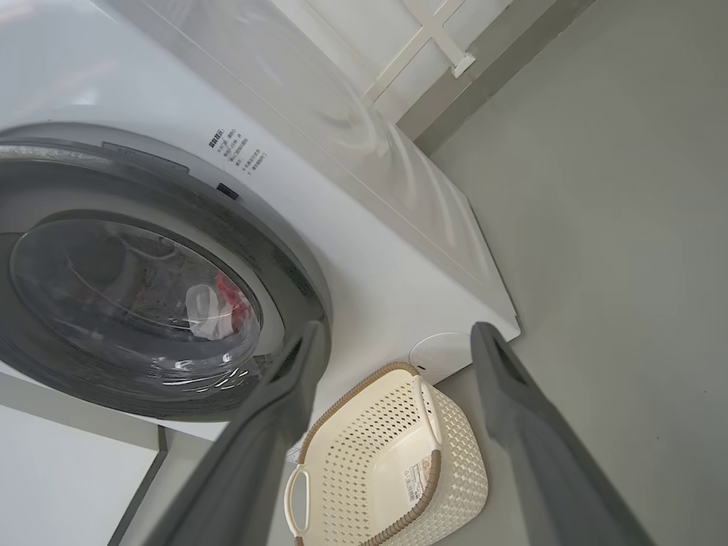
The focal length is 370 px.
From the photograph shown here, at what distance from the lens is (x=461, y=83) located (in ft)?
3.28

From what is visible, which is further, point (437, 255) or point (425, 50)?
point (425, 50)

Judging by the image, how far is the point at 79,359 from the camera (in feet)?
1.83

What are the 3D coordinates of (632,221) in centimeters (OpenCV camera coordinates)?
(38.0, -7.3, 50.3)

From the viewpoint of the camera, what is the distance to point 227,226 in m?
0.36

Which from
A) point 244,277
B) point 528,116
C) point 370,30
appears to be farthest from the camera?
point 370,30

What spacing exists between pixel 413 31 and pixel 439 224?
75.8 centimetres

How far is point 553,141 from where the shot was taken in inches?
27.97

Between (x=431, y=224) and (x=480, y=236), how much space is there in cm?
21.2

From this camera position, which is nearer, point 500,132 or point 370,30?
point 500,132

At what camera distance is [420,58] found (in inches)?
42.21

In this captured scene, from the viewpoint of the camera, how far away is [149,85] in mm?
318

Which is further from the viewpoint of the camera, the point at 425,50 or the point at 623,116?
the point at 425,50

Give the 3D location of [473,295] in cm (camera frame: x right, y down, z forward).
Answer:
(14.7, 3.0, 49.1)

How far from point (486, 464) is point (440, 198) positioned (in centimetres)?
42.7

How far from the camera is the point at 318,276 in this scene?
44.3 centimetres

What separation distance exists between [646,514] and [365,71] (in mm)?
1150

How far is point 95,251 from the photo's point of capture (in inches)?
20.68

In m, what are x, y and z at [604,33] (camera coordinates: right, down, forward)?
(0.506, -0.506, 0.739)

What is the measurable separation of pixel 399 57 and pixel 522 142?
45.6cm

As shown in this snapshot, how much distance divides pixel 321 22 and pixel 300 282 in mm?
912

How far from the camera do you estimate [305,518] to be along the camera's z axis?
56.9 cm

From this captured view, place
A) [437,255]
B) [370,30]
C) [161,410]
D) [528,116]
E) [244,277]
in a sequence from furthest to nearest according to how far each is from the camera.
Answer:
1. [370,30]
2. [528,116]
3. [161,410]
4. [437,255]
5. [244,277]
